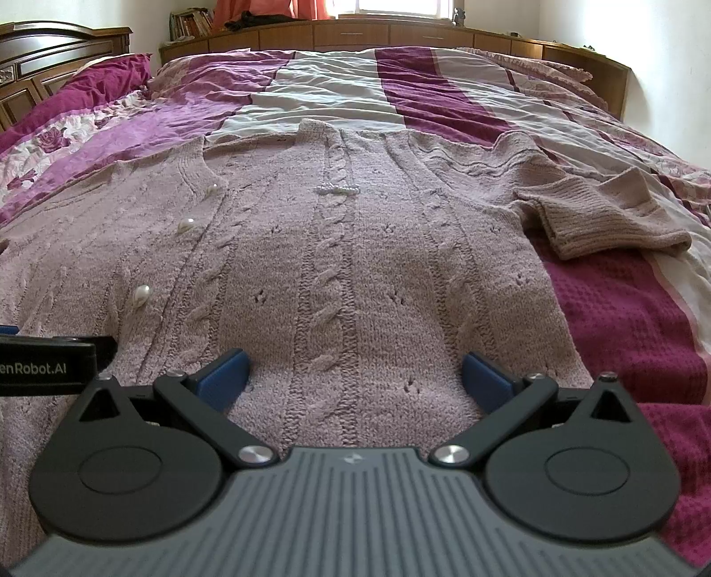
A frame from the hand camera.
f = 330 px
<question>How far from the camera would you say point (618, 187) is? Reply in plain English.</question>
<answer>The depth at point (618, 187) is 9.3 inches.</answer>
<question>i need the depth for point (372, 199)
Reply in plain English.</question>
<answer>The camera is separated from point (372, 199) by 9.4 inches.</answer>
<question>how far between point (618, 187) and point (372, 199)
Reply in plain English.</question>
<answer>A string stretched from point (618, 187) to point (372, 199) would measure 9.5 inches.</answer>
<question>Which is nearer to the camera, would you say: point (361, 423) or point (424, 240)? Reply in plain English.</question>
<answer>Of point (361, 423) and point (424, 240), the lower depth value goes to point (361, 423).</answer>
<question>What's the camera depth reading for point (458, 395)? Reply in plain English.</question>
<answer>The depth of point (458, 395) is 4.9 inches.</answer>
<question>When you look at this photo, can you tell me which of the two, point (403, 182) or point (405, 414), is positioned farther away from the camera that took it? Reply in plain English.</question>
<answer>Of the two, point (403, 182) and point (405, 414), the farther is point (403, 182).</answer>
